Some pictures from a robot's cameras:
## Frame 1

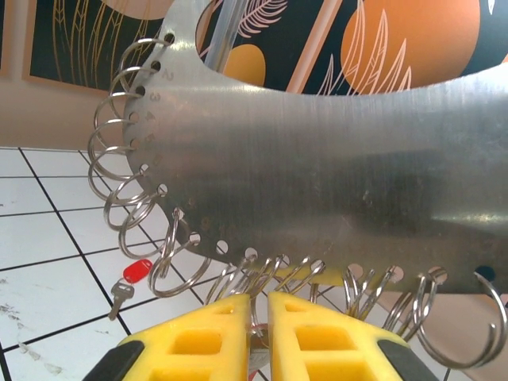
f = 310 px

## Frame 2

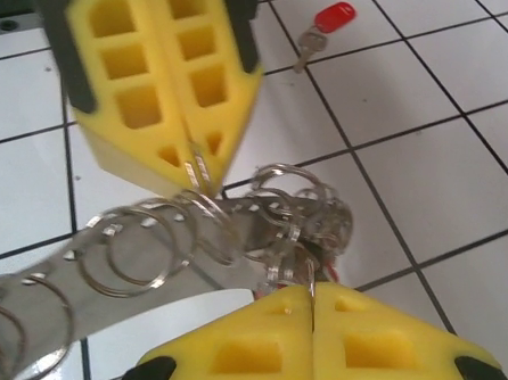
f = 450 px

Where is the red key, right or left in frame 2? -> Right
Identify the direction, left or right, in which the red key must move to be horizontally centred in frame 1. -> Right
